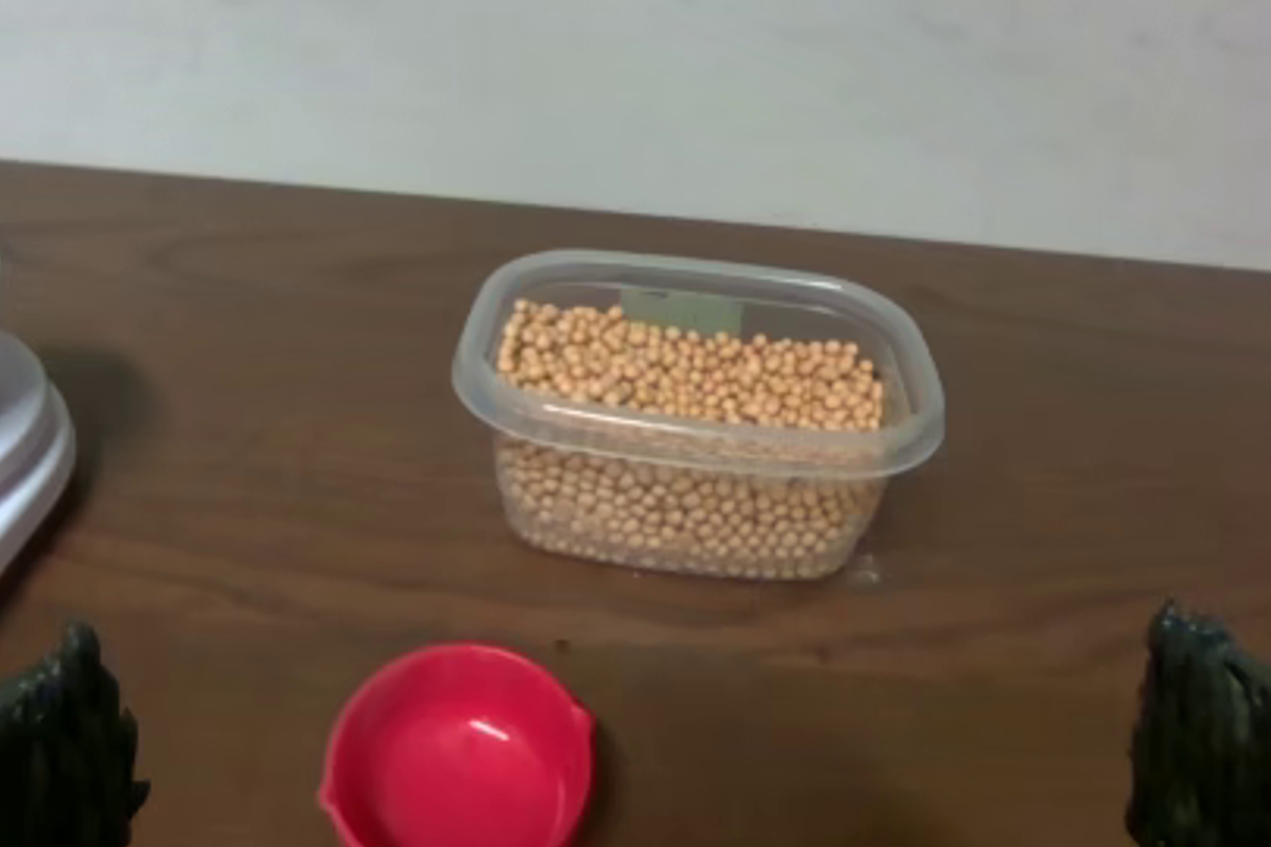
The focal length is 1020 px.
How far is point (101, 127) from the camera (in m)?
0.594
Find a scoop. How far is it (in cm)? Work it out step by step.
Position in the image: (456, 773)
Endpoints: (329, 756), (579, 815)
Size in the image = √((579 - 329)² + (815 - 756)²) = 257 px
Actual size ≈ 6.3 cm
Distance = focal length × actual size / size in the image = 1020 × 6.3 / 257 = 25.0 cm
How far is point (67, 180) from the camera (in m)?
0.600
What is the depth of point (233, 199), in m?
0.593
